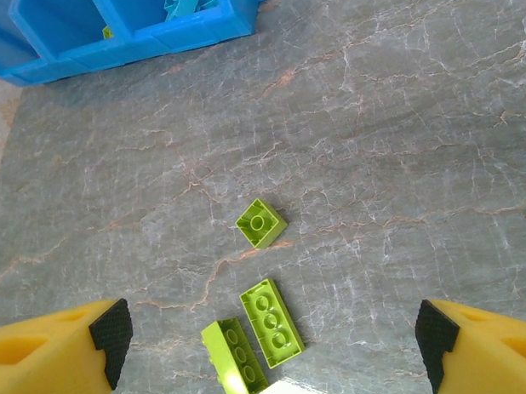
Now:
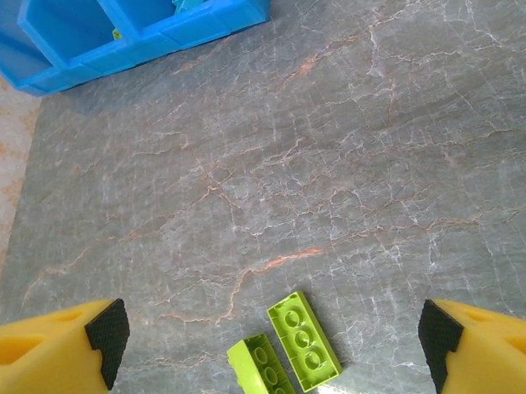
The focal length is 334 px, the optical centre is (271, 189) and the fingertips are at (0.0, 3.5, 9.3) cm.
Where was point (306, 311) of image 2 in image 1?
[275, 297]
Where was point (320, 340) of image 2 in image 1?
[286, 322]
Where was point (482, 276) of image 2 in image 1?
[425, 266]
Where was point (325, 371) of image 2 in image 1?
[289, 350]
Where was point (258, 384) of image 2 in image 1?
[229, 361]
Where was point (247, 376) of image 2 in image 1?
[219, 354]
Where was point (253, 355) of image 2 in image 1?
[225, 335]
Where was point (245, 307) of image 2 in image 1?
[219, 294]
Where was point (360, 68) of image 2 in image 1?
[333, 83]
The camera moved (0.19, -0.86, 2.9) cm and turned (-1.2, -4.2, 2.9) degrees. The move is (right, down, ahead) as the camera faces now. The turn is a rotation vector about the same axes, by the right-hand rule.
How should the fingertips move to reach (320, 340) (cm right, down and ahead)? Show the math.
In image 1: (286, 322)
Lens distortion: small
Without the rotation = (286, 322) rotated by (1.2, 4.2, -2.9) degrees = (317, 313)
Disparity in y = 313 - 340 = -27 px
Pixels from centre = 313 - 189 = 124 px
Depth = (focal length · move down - pixels from centre · move ahead) / disparity = (334 · (-0.86) - 124 · 2.9) / (-27) = (-287.24 - 359.6) / (-27) = -646.84 / (-27) = 24.0 cm
Right of the camera = (x - centre x) · depth / focal length = (320 - 271) · 24.0 / 334 = 3.5 cm
Down from the camera = (y - centre y) · depth / focal length = (340 - 189) · 24.0 / 334 = 10.9 cm
From the fingertips = (right, down, depth) - fingertips = (3.5, 10.9, 24.0) - (0.0, 3.5, 9.3) = (3.5, 7.4, 14.7) cm
Is that point where the fingertips would close? no
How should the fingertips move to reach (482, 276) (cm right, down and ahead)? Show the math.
In image 1: (425, 266)
Lens distortion: small
Without the rotation = (425, 266) rotated by (1.2, 4.2, -2.9) degrees = (459, 253)
Disparity in x = 459 - 482 = -23 px
Pixels from centre = 459 - 271 = 188 px
Depth = (focal length · move right - pixels from centre · move ahead) / disparity = (334 · 0.19 - 188 · 2.9) / (-23) = (63.46 - 545.2) / (-23) = -481.74 / (-23) = 20.9 cm
Right of the camera = (x - centre x) · depth / focal length = (482 - 271) · 20.9 / 334 = 13.2 cm
Down from the camera = (y - centre y) · depth / focal length = (276 - 189) · 20.9 / 334 = 5.4 cm
From the fingertips = (right, down, depth) - fingertips = (13.2, 5.4, 20.9) - (0.0, 3.5, 9.3) = (13.2, 1.9, 11.6) cm
Is that point where the fingertips would close? no
